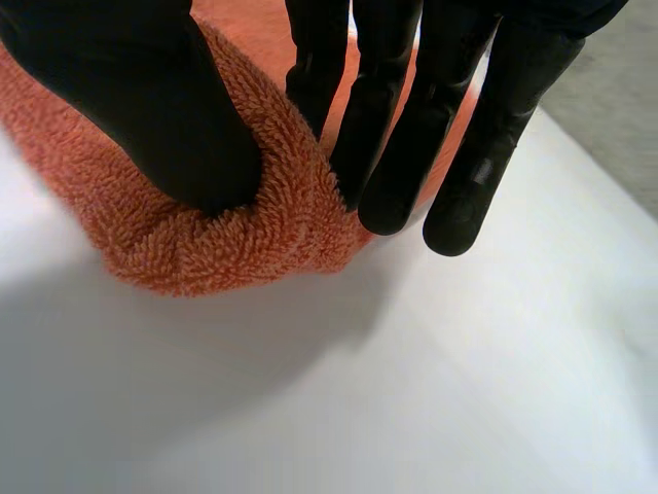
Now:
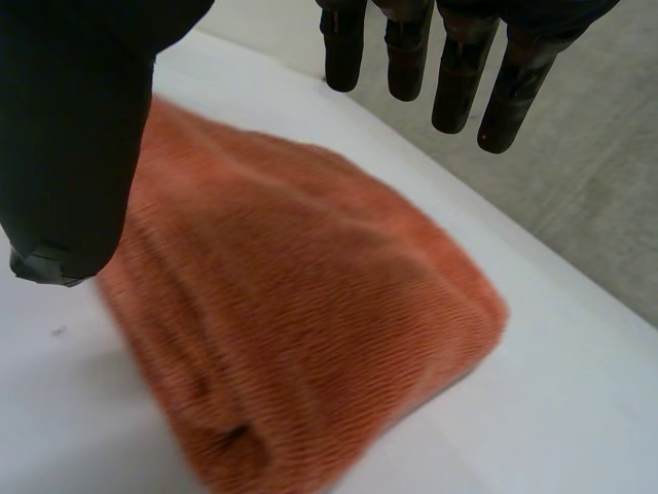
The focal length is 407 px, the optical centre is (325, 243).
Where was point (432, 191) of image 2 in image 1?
out of view
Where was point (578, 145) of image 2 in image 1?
out of view
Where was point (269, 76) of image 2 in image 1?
out of view
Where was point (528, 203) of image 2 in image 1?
out of view
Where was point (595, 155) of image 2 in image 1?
out of view
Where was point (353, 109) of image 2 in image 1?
out of view
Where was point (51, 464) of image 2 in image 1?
out of view
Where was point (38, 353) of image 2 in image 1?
out of view
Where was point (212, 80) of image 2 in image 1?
out of view
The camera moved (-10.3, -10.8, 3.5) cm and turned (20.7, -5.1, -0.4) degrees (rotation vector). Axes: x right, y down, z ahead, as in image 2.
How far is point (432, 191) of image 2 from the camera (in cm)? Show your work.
In image 1: out of view, so can't triangulate
Depth ≈ 56.5 cm
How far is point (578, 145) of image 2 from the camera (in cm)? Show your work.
In image 1: out of view, so can't triangulate
Depth ≈ 61.8 cm
